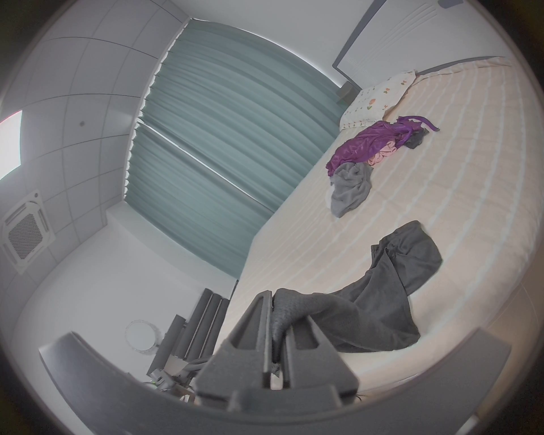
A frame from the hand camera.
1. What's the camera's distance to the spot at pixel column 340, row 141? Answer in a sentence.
The camera sees the spot at pixel column 340, row 141 at a depth of 1016 mm.
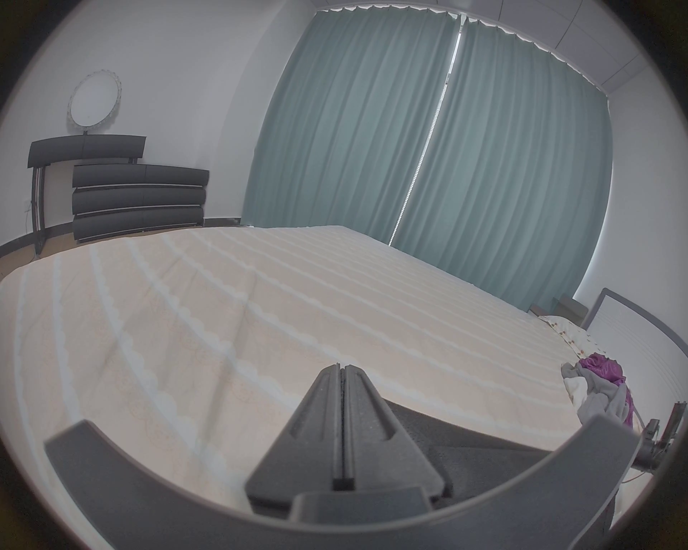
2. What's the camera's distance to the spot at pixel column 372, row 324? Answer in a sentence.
The camera sees the spot at pixel column 372, row 324 at a depth of 289 mm.
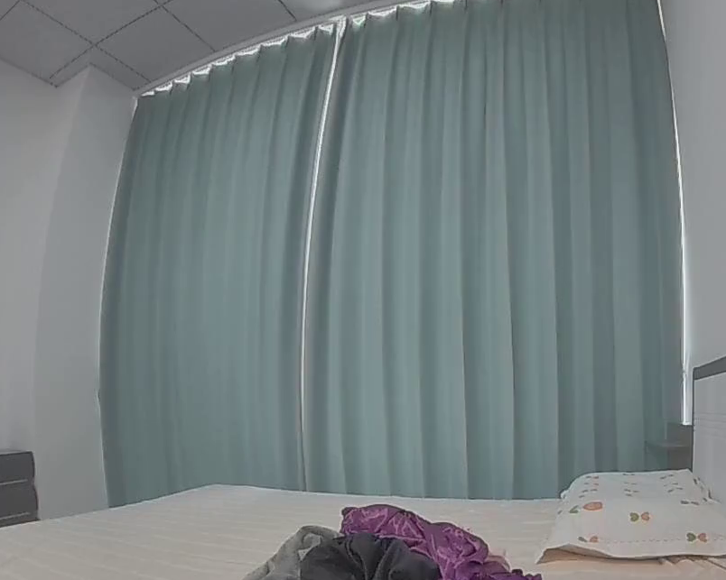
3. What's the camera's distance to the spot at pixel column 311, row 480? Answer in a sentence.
The camera sees the spot at pixel column 311, row 480 at a depth of 2151 mm.
